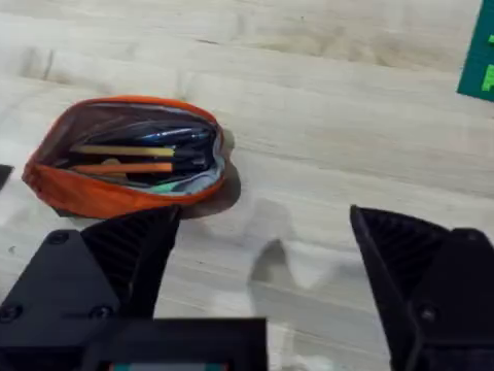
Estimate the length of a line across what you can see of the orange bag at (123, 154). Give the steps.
Real size ~ 20.2 cm
Edge pixels: (24, 167), (223, 143)
Size in the image = sqrt((223 - 24)**2 + (167 - 143)**2) = 200 px
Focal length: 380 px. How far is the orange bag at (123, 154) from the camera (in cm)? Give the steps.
Depth = focal length * real size / size in the image = 380 * 20.2 / 200 = 38.4 cm
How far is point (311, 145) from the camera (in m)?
0.445
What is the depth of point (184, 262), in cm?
43.6
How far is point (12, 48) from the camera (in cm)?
52.8
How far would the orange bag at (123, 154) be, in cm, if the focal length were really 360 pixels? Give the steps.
Depth = focal length * real size / size in the image = 360 * 20.2 / 200 = 36.4 cm
